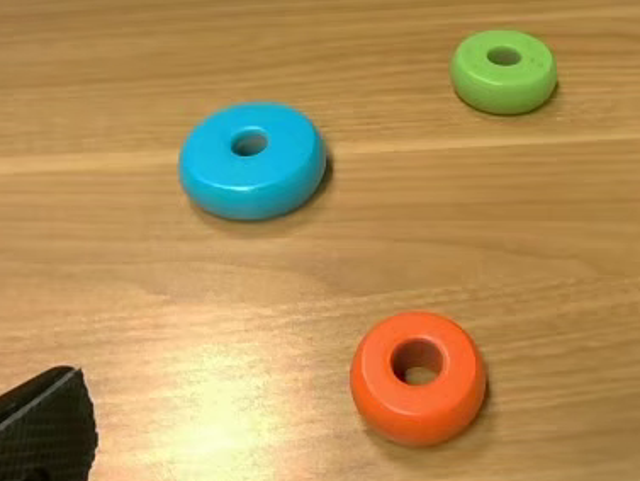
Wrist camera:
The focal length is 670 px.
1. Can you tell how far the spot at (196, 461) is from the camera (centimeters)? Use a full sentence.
The spot at (196, 461) has a depth from the camera of 22 cm.
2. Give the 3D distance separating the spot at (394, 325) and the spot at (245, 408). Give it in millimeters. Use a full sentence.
The real-world distance between the spot at (394, 325) and the spot at (245, 408) is approximately 57 mm.
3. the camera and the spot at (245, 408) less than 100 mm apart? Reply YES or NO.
NO
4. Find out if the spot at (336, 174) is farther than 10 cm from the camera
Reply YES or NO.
YES
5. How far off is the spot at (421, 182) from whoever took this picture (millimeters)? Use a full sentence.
Relative to the camera, the spot at (421, 182) sits at a depth of 291 mm.
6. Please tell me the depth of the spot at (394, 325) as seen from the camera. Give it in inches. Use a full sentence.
The estimated depth of the spot at (394, 325) from the camera is 9 in.
